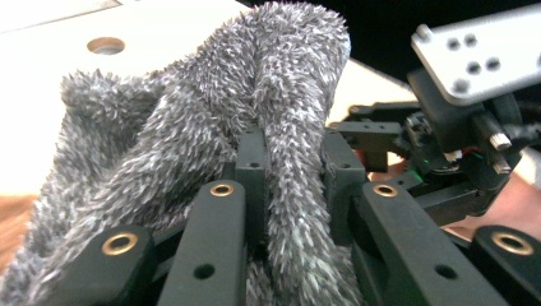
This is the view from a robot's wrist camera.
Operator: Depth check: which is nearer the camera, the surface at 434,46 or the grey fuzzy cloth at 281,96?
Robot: the grey fuzzy cloth at 281,96
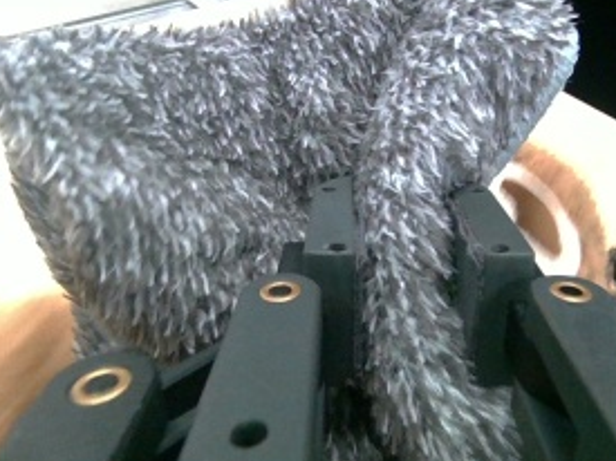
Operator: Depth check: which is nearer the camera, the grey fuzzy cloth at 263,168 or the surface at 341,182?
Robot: the surface at 341,182
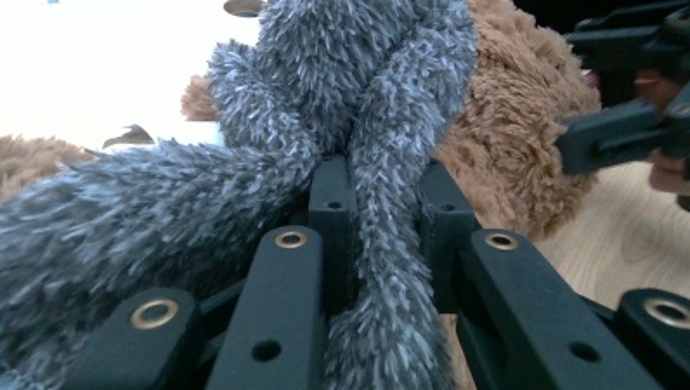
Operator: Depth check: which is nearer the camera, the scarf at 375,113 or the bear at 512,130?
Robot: the scarf
